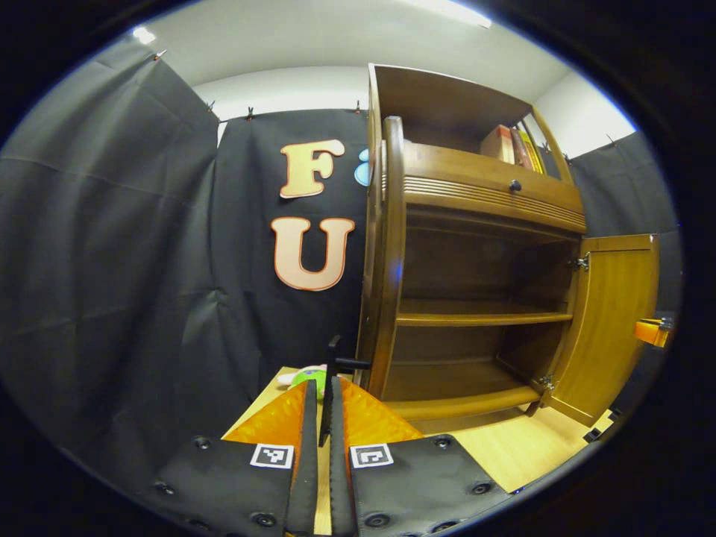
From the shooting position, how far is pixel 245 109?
106.1 centimetres

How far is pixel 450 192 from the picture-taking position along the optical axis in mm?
417

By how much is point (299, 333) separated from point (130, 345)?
710 millimetres

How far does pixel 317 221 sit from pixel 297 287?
1.077 feet

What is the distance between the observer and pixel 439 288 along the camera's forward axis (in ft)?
2.535

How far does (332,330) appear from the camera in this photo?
3.283ft

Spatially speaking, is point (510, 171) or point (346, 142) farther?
point (346, 142)

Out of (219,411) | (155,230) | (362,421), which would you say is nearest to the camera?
(362,421)

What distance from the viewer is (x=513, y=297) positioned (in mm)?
763

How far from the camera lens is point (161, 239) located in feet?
1.892

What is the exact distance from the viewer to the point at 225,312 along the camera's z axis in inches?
34.44

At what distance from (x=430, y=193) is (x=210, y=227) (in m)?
0.860

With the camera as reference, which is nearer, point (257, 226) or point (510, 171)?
point (510, 171)

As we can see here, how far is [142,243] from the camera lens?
49.4cm

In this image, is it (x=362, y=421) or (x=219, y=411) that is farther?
(x=219, y=411)

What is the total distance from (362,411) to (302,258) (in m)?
0.913

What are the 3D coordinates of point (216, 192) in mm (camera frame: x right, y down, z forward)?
(-607, -388, 867)

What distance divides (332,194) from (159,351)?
964 mm

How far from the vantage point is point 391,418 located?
0.083 metres

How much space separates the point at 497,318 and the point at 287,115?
4.585ft

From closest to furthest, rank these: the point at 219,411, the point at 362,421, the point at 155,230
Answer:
the point at 362,421 → the point at 155,230 → the point at 219,411

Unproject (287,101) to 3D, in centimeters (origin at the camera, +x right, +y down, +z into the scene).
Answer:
(-37.5, -117.4, 108.2)

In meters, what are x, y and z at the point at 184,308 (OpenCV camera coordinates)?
(-0.616, 0.165, 0.682)
